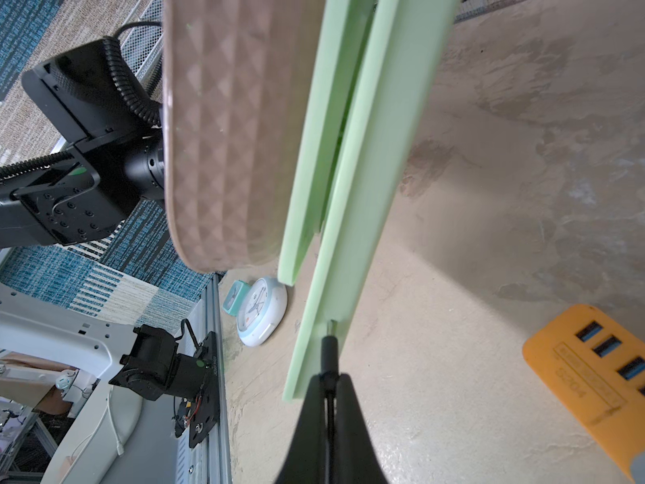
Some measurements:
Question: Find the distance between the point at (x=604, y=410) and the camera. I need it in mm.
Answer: approximately 133mm

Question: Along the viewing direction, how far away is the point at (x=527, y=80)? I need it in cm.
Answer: approximately 30.0cm

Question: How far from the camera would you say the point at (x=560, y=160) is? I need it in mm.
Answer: approximately 234mm

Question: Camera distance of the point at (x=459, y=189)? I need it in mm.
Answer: approximately 301mm

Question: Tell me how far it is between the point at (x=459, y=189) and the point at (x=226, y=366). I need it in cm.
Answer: approximately 46.8cm

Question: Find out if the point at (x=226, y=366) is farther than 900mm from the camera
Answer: nope

